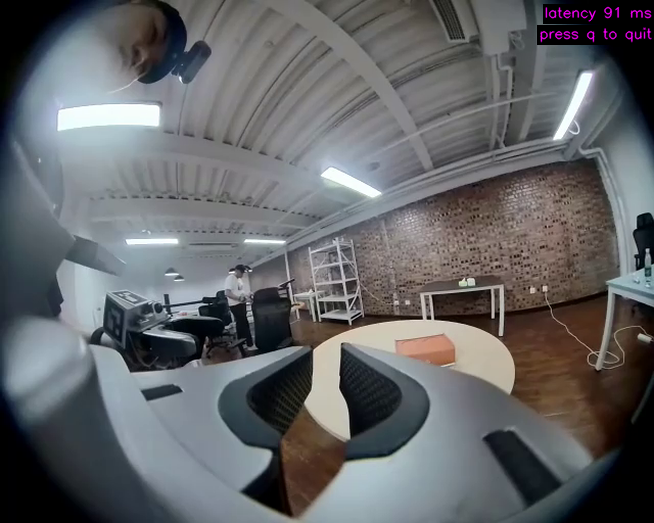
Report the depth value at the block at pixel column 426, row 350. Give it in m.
0.51 meters.
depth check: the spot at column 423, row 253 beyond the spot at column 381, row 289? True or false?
False.
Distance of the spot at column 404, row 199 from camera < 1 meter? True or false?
False.
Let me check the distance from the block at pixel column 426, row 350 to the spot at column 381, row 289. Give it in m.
2.97 meters.
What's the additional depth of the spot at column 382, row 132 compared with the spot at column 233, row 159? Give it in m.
0.22 meters.
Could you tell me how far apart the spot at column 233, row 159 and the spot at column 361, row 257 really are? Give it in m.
3.09 meters.
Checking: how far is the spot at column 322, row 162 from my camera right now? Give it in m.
2.16 meters.
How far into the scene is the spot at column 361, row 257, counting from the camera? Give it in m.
3.63 meters.
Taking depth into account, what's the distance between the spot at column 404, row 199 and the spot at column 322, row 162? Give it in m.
1.77 meters.
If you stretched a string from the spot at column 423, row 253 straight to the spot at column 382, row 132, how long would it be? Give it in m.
2.18 meters.
